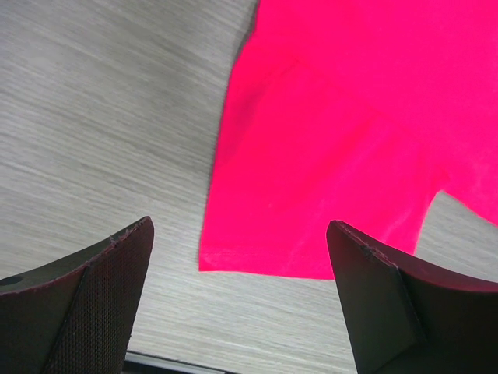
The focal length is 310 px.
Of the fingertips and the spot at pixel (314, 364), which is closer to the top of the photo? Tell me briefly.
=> The fingertips are closer to the top edge than the spot at pixel (314, 364).
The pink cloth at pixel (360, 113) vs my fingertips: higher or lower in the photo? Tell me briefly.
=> In the photo, the pink cloth at pixel (360, 113) appears higher than the fingertips.
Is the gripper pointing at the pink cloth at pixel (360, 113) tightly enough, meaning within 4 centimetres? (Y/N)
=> N
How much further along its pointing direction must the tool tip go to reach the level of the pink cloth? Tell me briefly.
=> The pink cloth: 10.8 centimetres.
